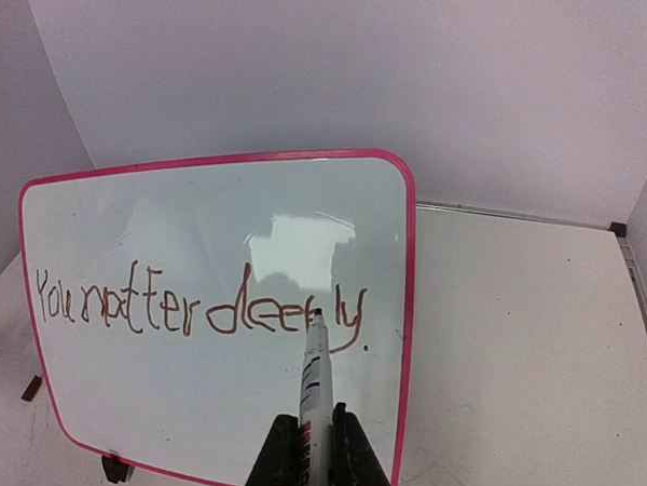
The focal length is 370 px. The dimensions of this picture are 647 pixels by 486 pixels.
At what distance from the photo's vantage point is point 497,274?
1.485 feet

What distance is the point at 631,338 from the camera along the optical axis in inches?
13.63

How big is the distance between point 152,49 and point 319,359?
63.7 cm

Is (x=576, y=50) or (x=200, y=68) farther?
(x=200, y=68)

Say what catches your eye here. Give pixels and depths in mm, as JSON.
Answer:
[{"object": "marker", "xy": [314, 383], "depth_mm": 108}]

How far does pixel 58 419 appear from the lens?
0.991ft

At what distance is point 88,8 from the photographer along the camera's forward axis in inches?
19.60

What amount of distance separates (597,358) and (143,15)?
826 mm

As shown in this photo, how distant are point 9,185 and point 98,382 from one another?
0.602 meters

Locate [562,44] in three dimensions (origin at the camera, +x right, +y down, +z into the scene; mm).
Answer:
(308, -253, 363)

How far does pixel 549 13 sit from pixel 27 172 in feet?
3.222

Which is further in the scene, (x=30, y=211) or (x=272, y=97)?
(x=272, y=97)

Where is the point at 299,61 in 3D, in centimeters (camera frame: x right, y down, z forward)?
(-3.4, -26.6, 50.0)

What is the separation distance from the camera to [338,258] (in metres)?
0.238

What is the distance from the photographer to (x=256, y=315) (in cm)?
25.1

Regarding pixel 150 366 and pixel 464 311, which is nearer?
pixel 150 366

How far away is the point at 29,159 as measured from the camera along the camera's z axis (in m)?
0.625

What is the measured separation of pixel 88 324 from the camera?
27.3cm
